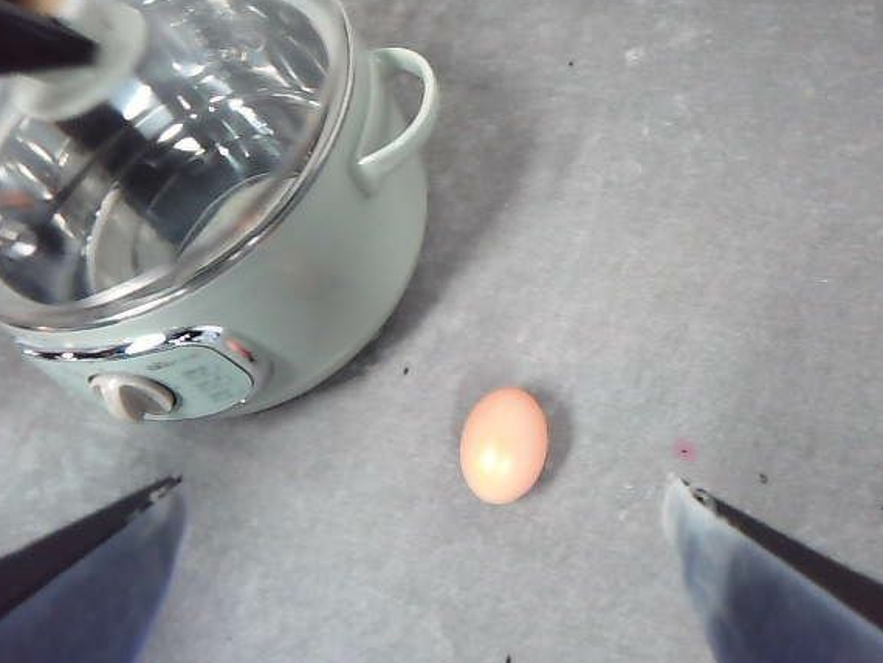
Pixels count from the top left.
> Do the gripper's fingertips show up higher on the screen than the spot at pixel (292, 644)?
yes
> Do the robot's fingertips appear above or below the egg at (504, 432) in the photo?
below
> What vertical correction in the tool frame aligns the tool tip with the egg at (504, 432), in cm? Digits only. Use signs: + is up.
-8.2
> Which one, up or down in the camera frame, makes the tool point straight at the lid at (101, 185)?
up
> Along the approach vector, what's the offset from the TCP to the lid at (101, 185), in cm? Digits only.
32.6
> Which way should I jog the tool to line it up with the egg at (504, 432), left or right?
right
